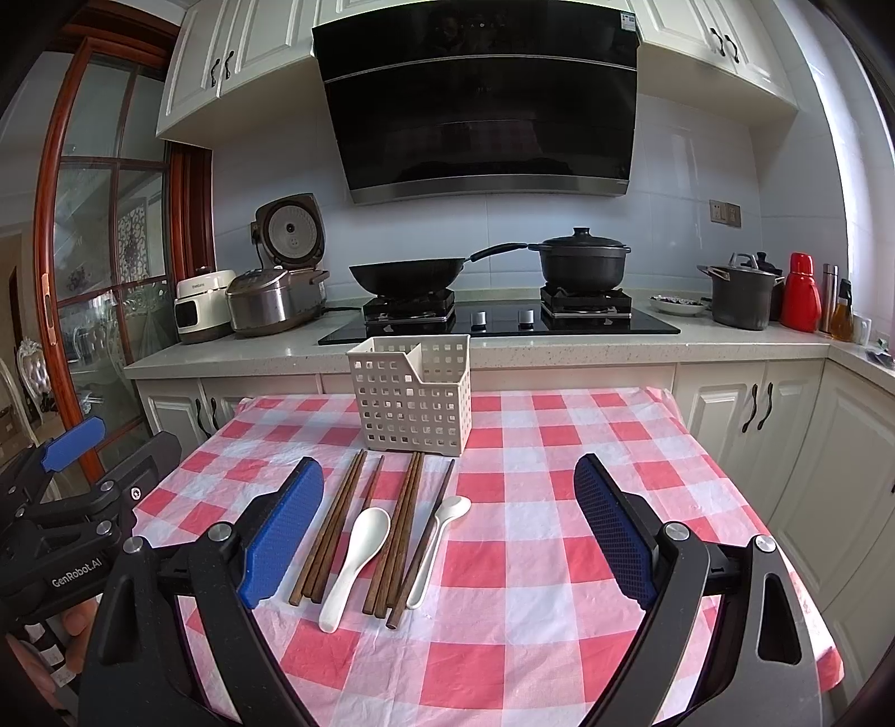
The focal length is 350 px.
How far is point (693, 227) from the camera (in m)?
1.00
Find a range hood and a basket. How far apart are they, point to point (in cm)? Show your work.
Range hood: pixel (448, 97), depth ≈ 75.4 cm
Basket: pixel (411, 382), depth ≈ 43.1 cm
Gap across the image ≈ 78.9 cm
Depth gap = 75.4 - 43.1 = 32.3 cm
Total distance = sqrt(gap across the image^2 + depth gap^2) = sqrt(78.9^2 + 32.3^2) = 85.3 cm
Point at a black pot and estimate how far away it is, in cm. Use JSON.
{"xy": [741, 288], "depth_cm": 63.0}
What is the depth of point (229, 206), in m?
1.15
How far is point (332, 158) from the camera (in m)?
1.06
